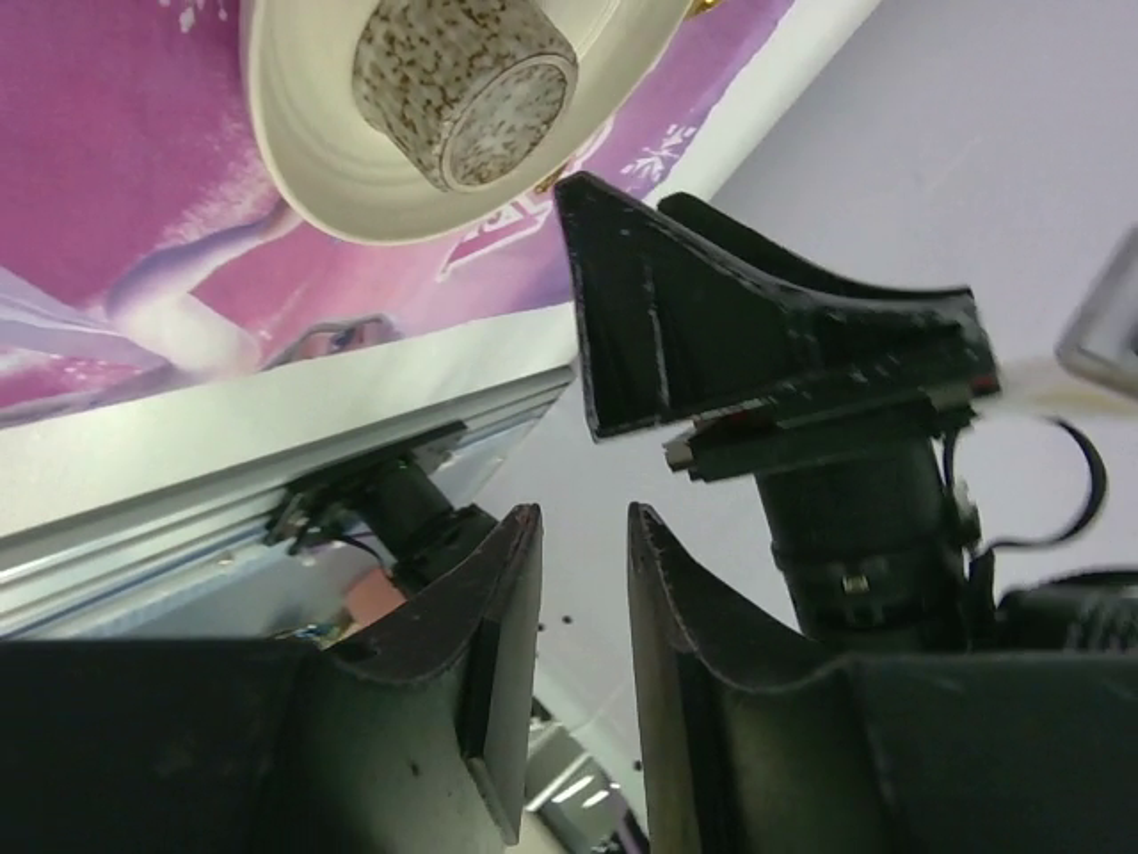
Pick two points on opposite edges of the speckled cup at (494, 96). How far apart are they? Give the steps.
Actual size ≈ 7.4 cm
Edge pixels: (354, 96), (571, 96)
Size in the image = 571 − 354 = 217 px
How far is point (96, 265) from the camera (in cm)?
21.1
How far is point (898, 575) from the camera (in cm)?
20.4
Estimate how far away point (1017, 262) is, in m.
0.596
